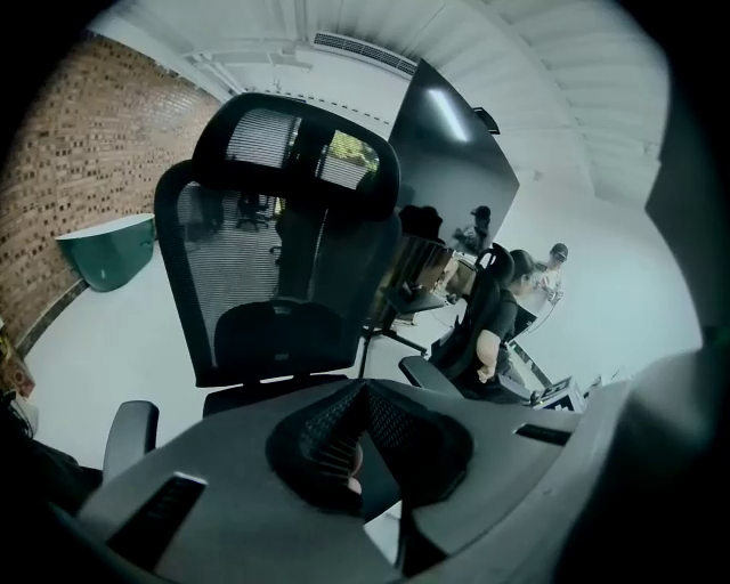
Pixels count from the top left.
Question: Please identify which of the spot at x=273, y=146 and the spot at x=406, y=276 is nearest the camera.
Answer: the spot at x=273, y=146

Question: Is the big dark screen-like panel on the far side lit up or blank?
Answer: Blank, with only reflections

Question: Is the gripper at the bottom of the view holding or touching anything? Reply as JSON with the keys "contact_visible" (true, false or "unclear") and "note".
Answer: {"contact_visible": "unclear", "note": "The dark ribbed fingers meet at their tips and no object is plainly held, but something pale and skin-coloured shows in the gap between them."}

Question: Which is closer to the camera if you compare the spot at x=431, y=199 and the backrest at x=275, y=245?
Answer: the backrest at x=275, y=245

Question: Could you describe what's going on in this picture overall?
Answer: It's a fisheye view of a bright room with a pale floor, a brick-patterned wall on the left and a ribbed white ceiling. A black mesh office chair stands in front of the camera, with a large dark glossy panel behind it. On the right, someone in dark clothing sits in another chair, and a person in a dark cap and light top is farther back.

